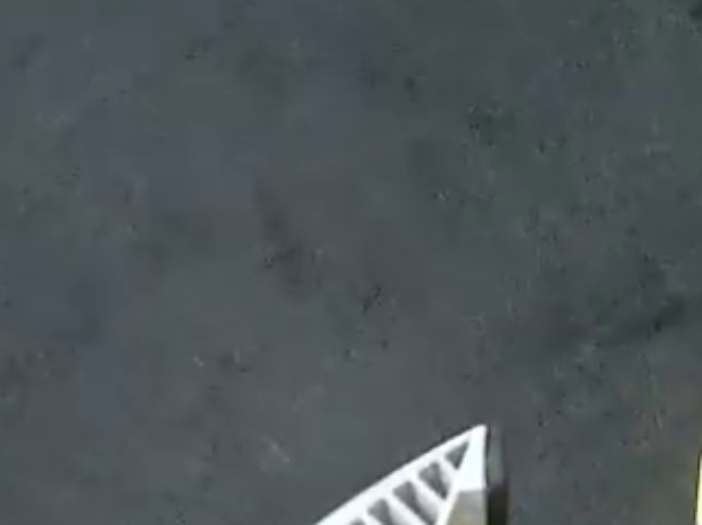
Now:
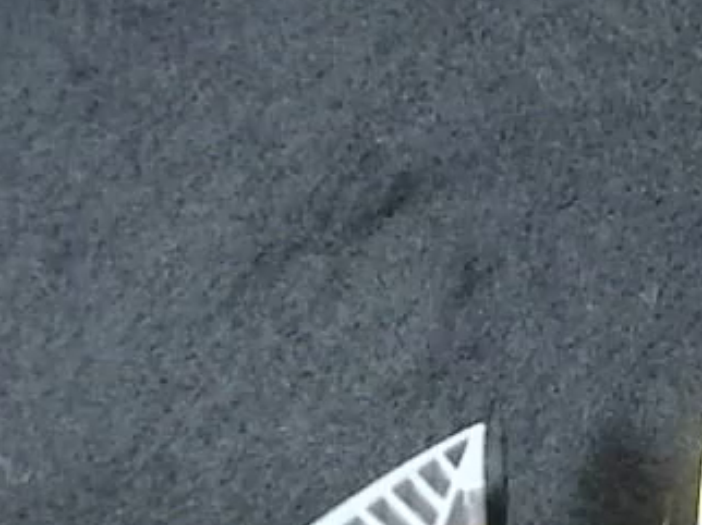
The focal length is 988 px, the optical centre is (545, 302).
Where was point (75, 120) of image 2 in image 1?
[411, 191]
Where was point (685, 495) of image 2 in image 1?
out of view
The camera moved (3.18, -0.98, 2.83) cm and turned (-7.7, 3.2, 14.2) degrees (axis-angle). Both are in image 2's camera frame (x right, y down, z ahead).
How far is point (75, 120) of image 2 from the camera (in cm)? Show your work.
Same point in image 1: (411, 191)
Lens distortion: small
Corrected for the turn = (411, 191) rotated by (7.7, -3.2, -14.2) degrees = (310, 98)
Parallax in x = 310 - 75 = 235 px
Pixels from centre = 310 - 545 = -235 px
Depth = (focal length * move right - pixels from centre * move ahead) / parallax = (988 * 3.18 - (-235) * 2.83) / 235 = (3141.84 - (-665.05)) / 235 = 3806.89 / 235 = 16.2 cm
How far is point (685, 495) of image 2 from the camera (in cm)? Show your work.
Same point in image 1: out of view, so can't triangulate
Depth: about 13.6 cm
